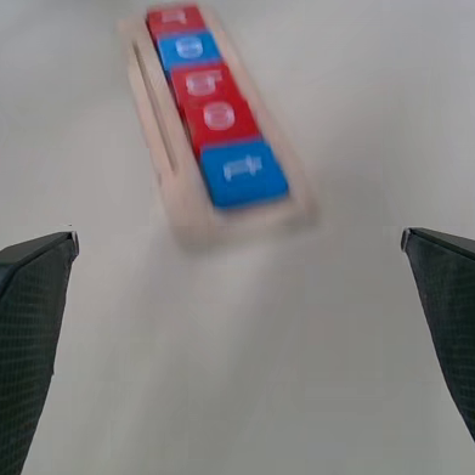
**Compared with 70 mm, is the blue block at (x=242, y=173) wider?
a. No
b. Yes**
a

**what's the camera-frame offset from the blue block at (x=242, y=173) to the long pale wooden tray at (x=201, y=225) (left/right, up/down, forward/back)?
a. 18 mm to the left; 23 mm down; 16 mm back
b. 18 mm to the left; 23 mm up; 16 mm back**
a

